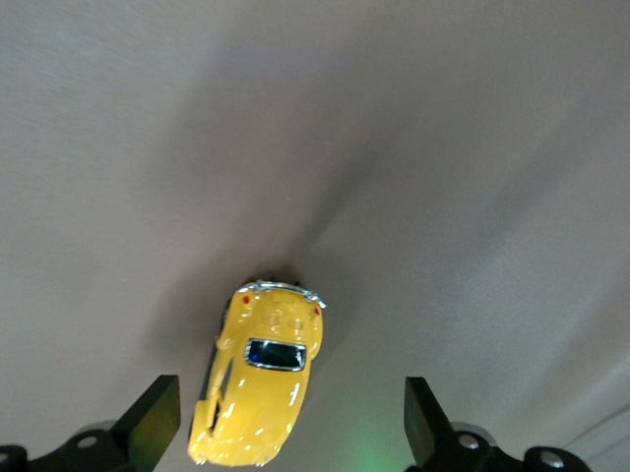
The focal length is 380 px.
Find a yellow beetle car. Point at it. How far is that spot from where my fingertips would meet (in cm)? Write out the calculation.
Where the fingertips would meet: at (294, 384), depth ~ 16.4 cm
Yellow beetle car: at (248, 407), depth ~ 16.1 cm
Ahead = object depth - fingertip depth = 16.1 - 16.4 = -0.3 cm
Right of the fingertips ~ -1.9 cm
Down from the fingertips ~ 0.9 cm
Total distance = sqrt(ahead**2 + right**2 + down**2) = sqrt((-0.3)**2 + (-1.9)**2 + 0.9**2) = 2.1 cm
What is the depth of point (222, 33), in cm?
13.7
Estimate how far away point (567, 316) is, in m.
0.234
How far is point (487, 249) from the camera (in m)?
0.200
